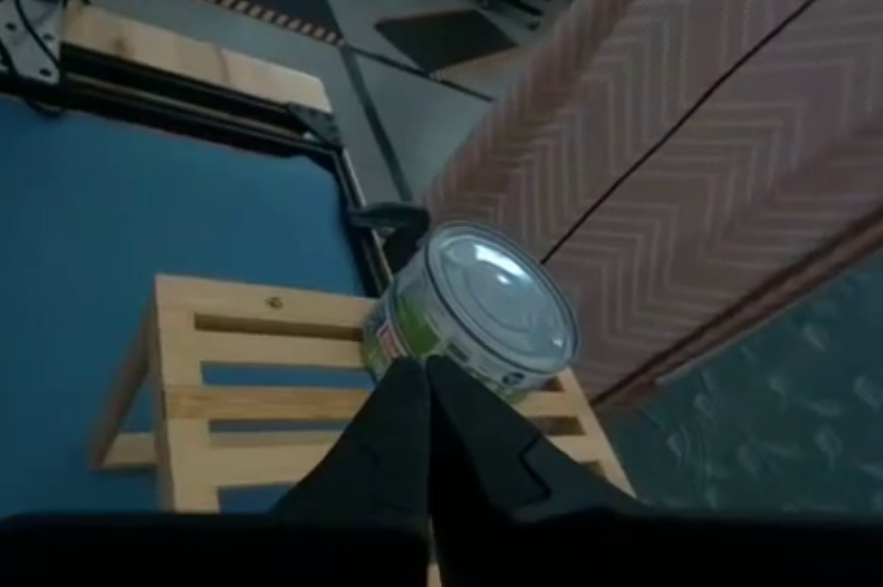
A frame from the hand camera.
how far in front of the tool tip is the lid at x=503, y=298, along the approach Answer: 163 mm or so.
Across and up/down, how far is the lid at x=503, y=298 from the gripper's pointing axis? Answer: Move the gripper 55 mm to the right and 50 mm down.
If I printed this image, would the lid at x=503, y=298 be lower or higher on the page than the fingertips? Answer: In the image, the lid at x=503, y=298 appears higher than the fingertips.
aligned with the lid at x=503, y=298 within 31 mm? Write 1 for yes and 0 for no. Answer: 0
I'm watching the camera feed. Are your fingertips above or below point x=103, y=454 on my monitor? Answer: In the picture, the fingertips are above point x=103, y=454.
